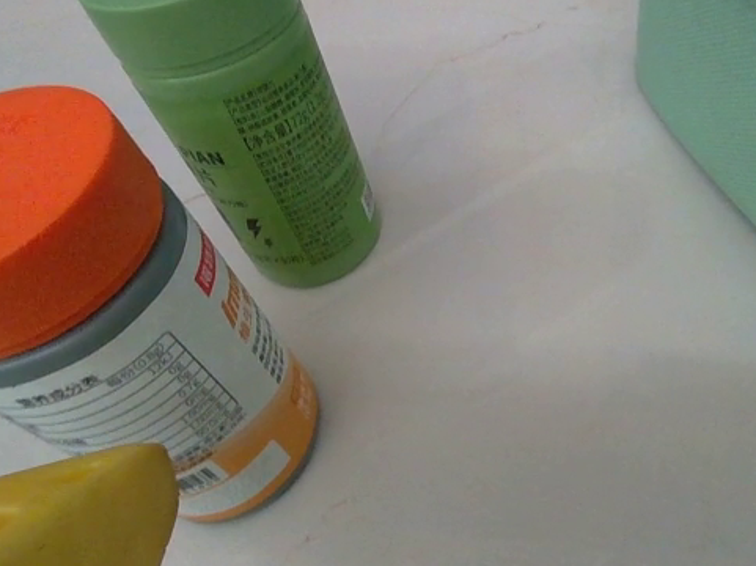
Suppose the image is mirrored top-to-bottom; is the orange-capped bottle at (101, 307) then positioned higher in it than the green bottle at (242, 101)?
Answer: yes
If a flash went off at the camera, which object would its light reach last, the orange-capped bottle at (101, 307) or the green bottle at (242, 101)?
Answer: the green bottle
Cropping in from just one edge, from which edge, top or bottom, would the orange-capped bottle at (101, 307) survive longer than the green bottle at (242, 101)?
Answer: top
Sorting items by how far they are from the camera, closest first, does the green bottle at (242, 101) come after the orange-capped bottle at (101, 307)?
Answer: yes
